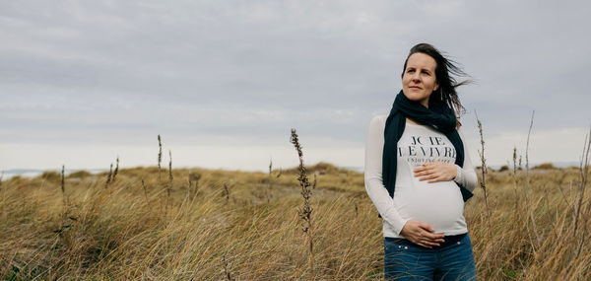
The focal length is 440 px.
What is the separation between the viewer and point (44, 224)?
461 centimetres

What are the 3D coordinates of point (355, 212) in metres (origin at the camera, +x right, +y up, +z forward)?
(0.71, -0.86, 5.20)

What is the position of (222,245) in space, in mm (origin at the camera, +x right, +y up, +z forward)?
(-585, -841, 3477)

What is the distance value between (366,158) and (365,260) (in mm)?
1451

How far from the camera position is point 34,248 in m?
3.99

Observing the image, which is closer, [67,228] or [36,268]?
[36,268]

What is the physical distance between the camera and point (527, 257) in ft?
13.7

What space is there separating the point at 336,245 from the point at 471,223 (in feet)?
6.26

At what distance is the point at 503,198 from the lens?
802 cm

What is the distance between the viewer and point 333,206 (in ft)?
17.2

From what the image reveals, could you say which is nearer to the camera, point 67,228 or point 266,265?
point 266,265

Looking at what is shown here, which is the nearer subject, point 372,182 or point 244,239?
point 372,182

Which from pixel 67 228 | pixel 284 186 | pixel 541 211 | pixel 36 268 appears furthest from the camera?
pixel 284 186

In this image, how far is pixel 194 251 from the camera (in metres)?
3.24

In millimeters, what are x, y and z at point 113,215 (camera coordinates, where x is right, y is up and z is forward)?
(-1919, -790, 4602)

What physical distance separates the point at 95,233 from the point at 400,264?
10.4 ft

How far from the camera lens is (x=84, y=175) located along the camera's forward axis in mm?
17094

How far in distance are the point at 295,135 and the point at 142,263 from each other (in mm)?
2014

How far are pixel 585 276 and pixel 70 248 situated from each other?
414 cm

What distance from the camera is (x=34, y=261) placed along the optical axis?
3.58 m

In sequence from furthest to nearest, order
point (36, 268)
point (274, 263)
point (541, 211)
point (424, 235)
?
1. point (541, 211)
2. point (36, 268)
3. point (274, 263)
4. point (424, 235)

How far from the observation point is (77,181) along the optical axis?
43.4 ft

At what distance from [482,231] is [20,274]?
13.2ft
